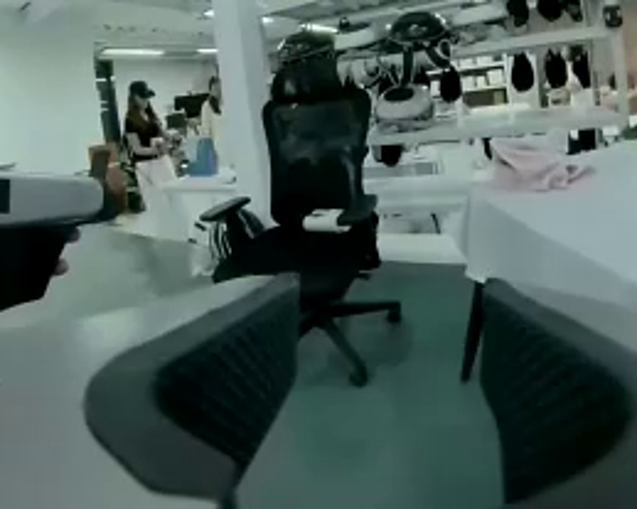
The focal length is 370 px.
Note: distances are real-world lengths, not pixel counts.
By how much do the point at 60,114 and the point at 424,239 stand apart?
4452 mm

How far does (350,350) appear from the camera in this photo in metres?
1.356

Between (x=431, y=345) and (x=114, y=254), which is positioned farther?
(x=114, y=254)

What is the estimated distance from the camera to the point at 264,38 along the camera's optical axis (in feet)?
6.327

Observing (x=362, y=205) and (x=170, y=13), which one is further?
(x=170, y=13)

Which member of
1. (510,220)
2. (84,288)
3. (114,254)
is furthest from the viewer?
(114,254)

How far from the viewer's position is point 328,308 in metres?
1.529

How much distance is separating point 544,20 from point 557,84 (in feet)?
1.285

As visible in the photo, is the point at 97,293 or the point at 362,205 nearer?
the point at 362,205

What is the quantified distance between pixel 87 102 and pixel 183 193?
2922 mm

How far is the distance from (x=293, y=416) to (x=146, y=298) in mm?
1334

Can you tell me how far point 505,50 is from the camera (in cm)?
135.3

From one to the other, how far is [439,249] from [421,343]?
2.818ft

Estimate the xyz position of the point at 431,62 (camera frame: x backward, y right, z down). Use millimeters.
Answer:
(-1451, 504, -840)

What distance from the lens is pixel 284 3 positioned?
1.712m

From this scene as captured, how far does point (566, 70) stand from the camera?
162.4 cm

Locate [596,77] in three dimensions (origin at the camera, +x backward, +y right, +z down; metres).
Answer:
(-1.549, 1.566, -0.879)

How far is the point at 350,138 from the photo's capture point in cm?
136.1

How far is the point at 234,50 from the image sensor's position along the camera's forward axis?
6.103ft

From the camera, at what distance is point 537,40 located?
48.29 inches

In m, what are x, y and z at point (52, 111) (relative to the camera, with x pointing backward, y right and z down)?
(-3.923, -3.288, -1.420)

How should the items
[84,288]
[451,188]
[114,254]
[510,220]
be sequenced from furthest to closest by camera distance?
[114,254] → [84,288] → [451,188] → [510,220]

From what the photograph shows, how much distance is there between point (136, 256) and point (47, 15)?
3.086m
